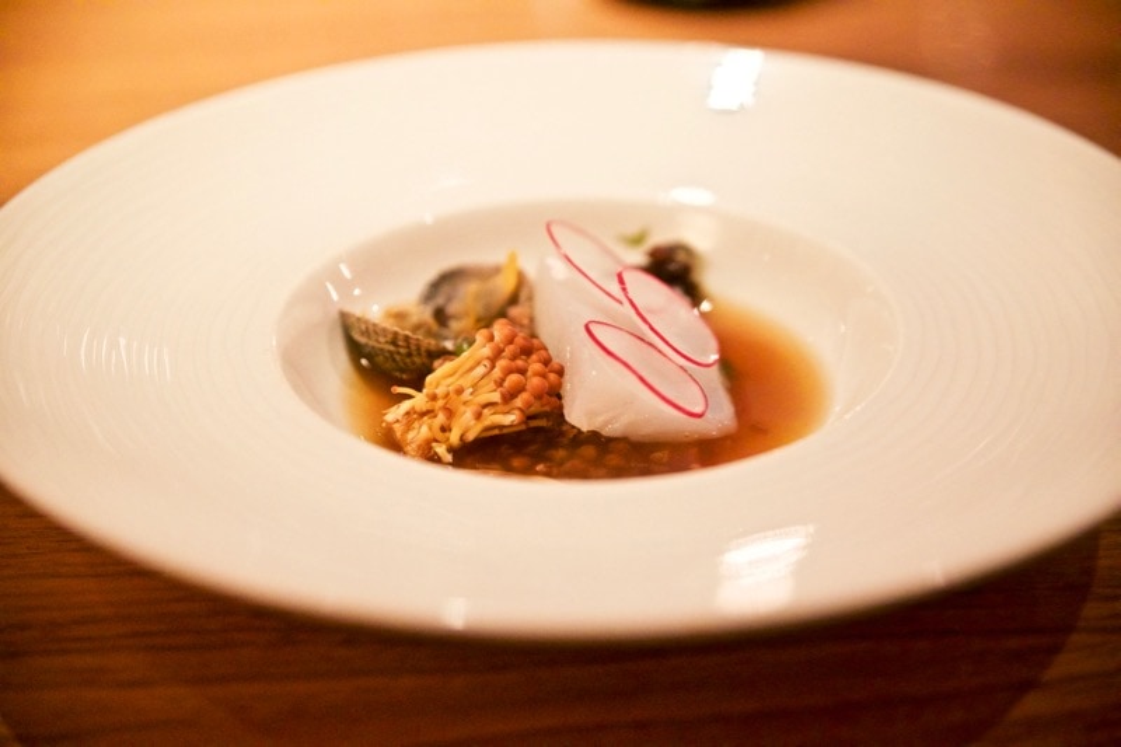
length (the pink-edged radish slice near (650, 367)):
3.3 cm
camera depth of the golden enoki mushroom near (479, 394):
31.2 cm
